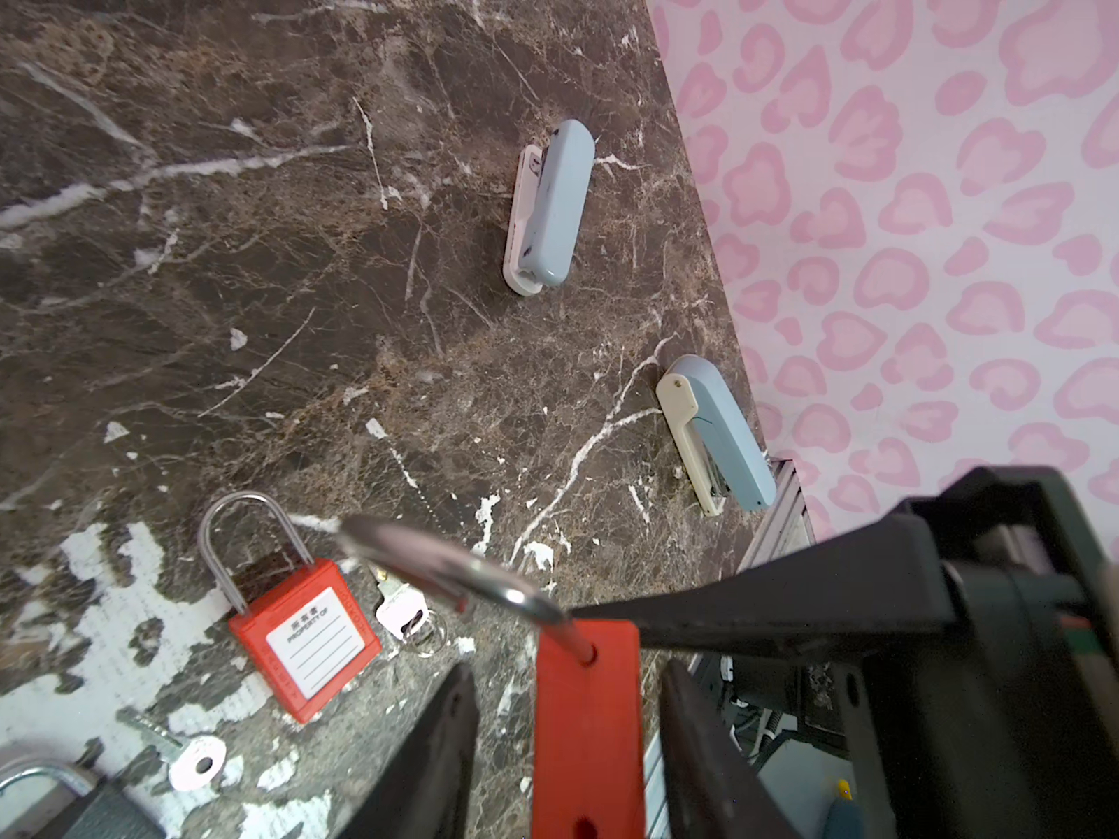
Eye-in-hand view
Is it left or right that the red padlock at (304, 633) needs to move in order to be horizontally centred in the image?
Right
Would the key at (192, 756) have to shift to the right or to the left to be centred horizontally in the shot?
Right
